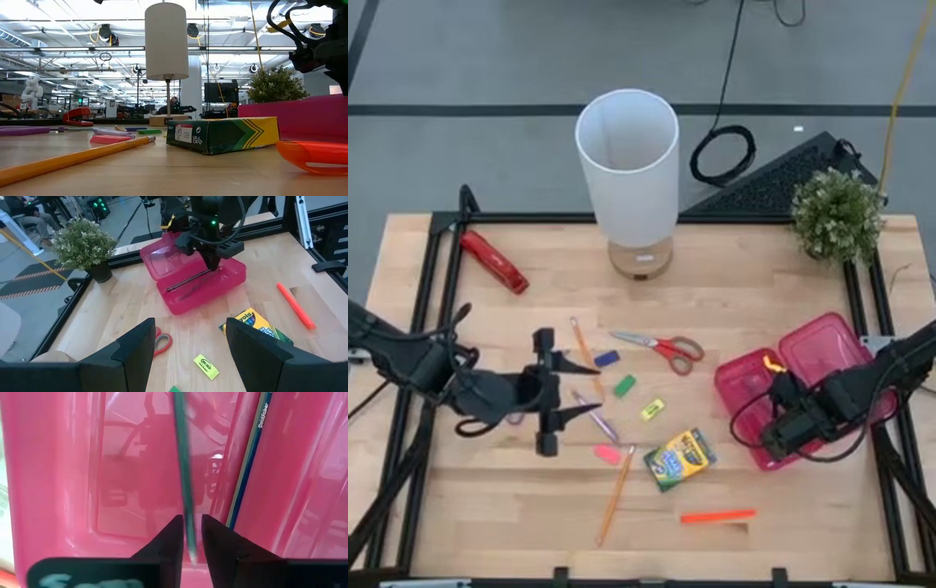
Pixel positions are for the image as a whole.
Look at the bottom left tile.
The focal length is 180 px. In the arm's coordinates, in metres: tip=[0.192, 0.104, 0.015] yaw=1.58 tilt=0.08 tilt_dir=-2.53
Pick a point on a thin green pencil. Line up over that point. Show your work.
Thin green pencil: pixel (182, 457)
Where the gripper would land: (190, 508)
Gap right in the picture ≈ -0.007 m
Gap up in the picture ≈ 0.036 m
Picture right, in the arm's axes = (cos(yaw), sin(yaw)) = (cos(1.58), sin(1.58)) = (-0.009, 1.000)
Picture up, in the arm's axes = (-sin(yaw), cos(yaw)) = (-1.000, -0.009)
Move = gap right * picture right + gap up * picture up = -0.007 * (-0.009, 1.000) + 0.036 * (-1.000, -0.009) = (-0.036, -0.007) m
Target = tip + move = (0.192, 0.104) + (-0.036, -0.007) = (0.156, 0.097) m
Distance to move = sqrt((-0.036)^2 + (-0.007)^2) = 0.037 m
Lined up before the move (within 0.02 m)? 0.037 >= 0.02, so no
